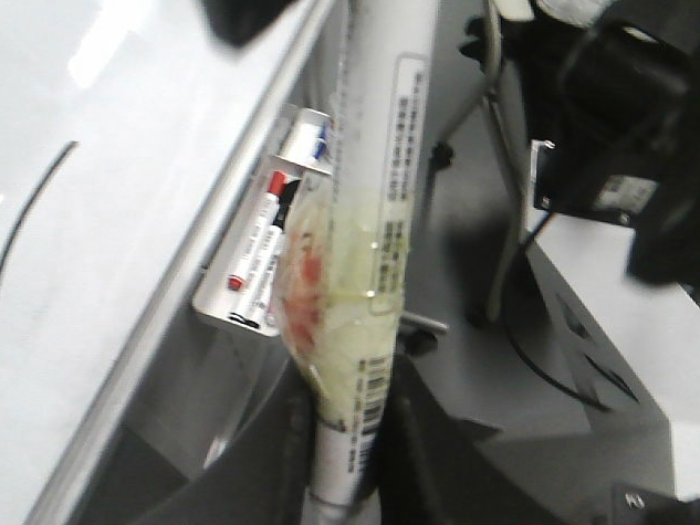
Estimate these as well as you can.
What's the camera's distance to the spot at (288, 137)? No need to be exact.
67 cm
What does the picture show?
A blurry close-up of a printed, tube-shaped object in front of a marker tray, a white surface and a grey floor.
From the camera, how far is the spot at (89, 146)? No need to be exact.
32 cm
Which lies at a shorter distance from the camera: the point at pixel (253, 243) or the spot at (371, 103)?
The spot at (371, 103)
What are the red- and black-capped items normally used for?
Writing or drawing
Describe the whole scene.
A white, pale yellow-green tube-shaped object with printed text and a barcode is in the foreground, close to the camera. Behind it, a light tray holding markers sits beside a large white surface. The floor is grey, and dark, blurry objects and a cable are on the right.
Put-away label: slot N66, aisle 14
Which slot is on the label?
Slot N66
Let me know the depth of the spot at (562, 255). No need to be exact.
52 cm
